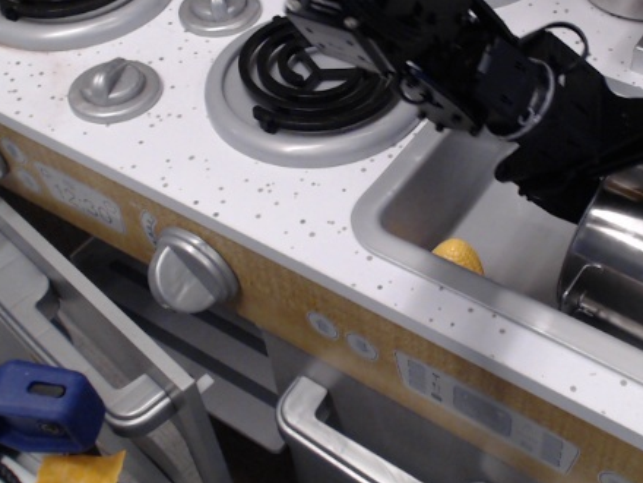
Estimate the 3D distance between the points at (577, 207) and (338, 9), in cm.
21.2
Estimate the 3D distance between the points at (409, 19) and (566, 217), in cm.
19.2
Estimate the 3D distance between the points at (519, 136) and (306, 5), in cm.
12.9
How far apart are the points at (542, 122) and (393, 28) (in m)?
0.11
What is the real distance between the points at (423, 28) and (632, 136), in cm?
13.0
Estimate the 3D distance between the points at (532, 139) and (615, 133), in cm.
3.9
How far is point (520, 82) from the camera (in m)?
0.39
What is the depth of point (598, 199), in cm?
48.1
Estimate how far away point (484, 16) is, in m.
0.38
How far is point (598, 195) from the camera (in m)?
0.48
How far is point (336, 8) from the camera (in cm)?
29.5
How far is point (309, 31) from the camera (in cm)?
30.2
